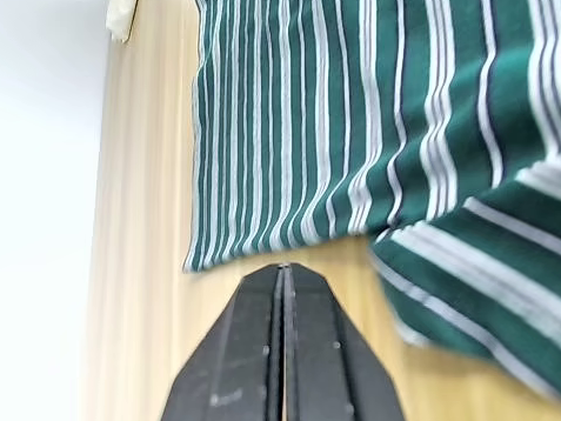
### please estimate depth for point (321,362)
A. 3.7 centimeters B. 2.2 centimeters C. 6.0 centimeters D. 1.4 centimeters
C. 6.0 centimeters

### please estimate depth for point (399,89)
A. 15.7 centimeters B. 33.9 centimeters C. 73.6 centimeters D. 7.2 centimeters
A. 15.7 centimeters

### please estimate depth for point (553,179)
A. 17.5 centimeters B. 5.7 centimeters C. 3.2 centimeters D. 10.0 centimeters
D. 10.0 centimeters

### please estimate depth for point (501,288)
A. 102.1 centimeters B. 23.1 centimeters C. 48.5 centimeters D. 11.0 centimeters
D. 11.0 centimeters

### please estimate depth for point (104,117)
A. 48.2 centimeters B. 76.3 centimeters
B. 76.3 centimeters

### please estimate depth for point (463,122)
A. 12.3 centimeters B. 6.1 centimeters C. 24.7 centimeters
A. 12.3 centimeters

